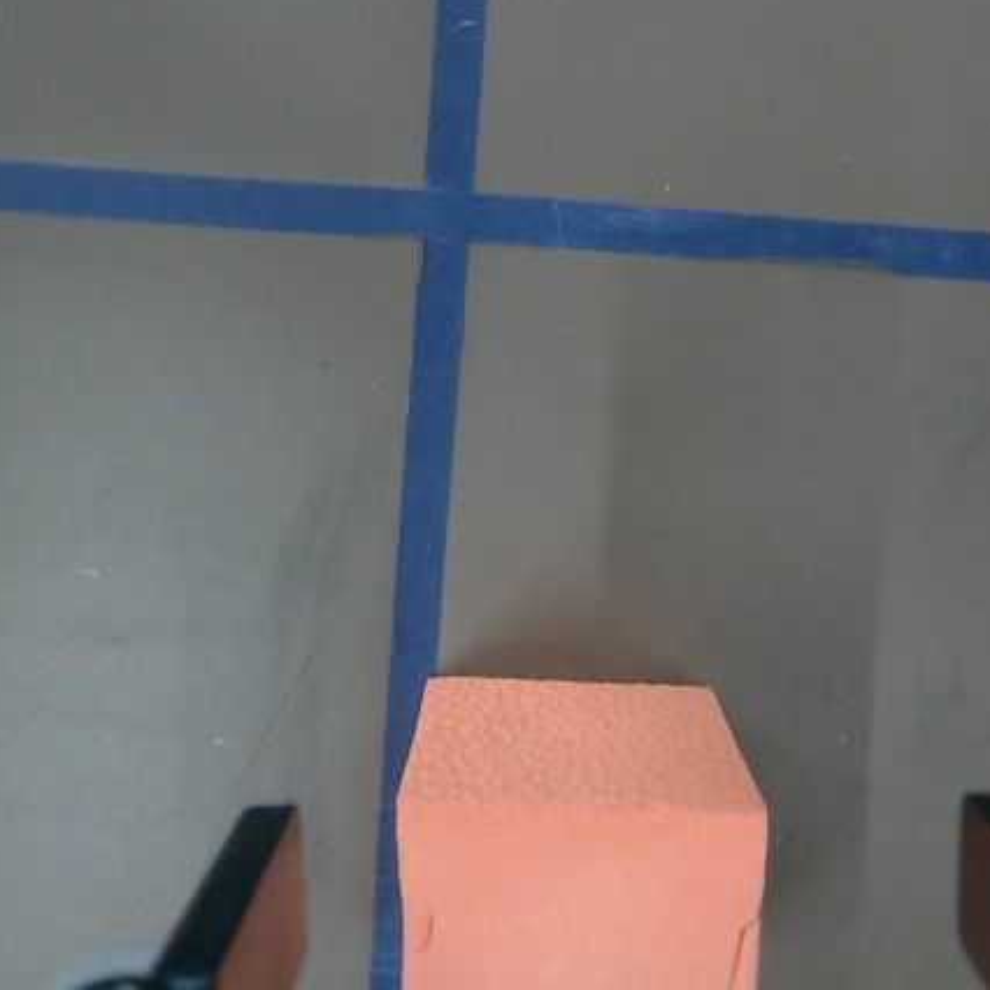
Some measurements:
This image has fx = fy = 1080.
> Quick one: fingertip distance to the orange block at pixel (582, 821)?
0.012 m from the fingertips.
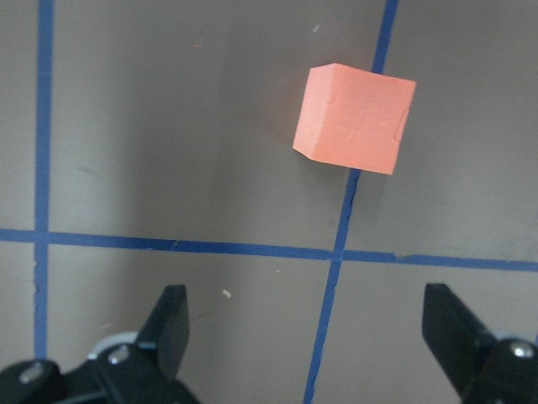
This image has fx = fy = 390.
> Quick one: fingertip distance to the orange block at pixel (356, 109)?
0.146 m from the fingertips.
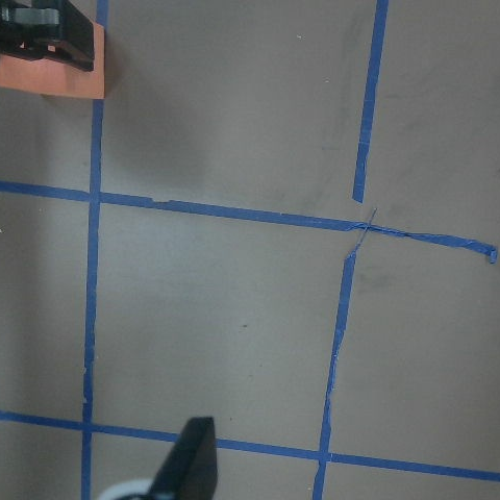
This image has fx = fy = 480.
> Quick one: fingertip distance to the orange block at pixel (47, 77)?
0.368 m from the fingertips.
